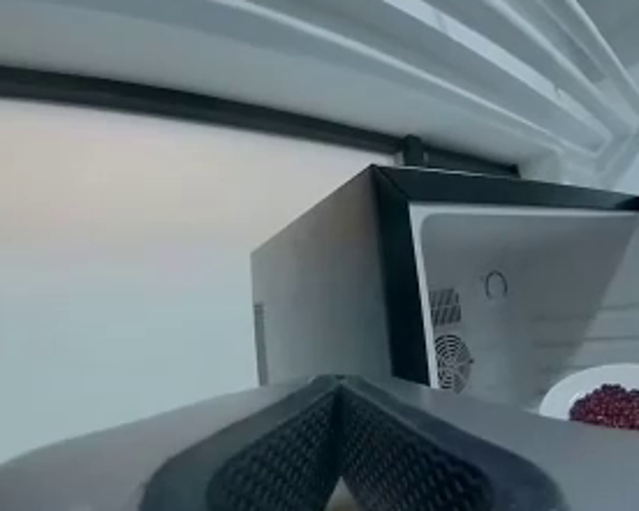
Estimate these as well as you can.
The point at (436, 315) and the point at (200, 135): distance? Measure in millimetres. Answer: Around 884 mm, point to point.
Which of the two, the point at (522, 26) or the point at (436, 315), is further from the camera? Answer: That would be the point at (522, 26).
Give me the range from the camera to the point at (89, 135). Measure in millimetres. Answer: It's about 838 mm away.
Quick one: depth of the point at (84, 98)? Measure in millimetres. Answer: 815 mm.
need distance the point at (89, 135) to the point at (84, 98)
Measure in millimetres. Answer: Looks like 109 mm.
